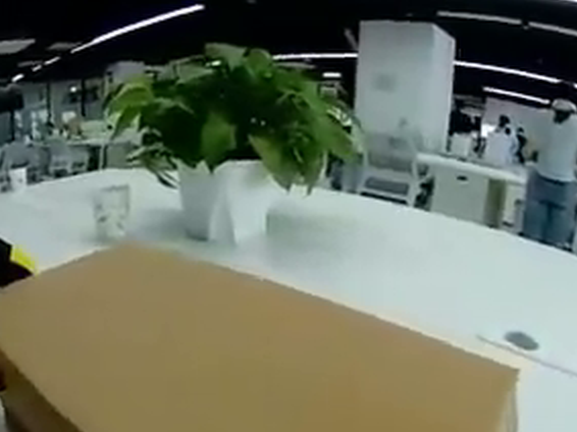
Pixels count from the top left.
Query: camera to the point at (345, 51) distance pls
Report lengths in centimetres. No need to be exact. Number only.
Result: 579
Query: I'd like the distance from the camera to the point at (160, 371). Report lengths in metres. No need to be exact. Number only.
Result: 0.15
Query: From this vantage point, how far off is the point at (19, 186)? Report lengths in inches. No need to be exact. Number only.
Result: 52
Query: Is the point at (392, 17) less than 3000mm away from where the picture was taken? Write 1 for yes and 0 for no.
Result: 0
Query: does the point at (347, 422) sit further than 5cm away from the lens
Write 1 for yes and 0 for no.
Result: 1
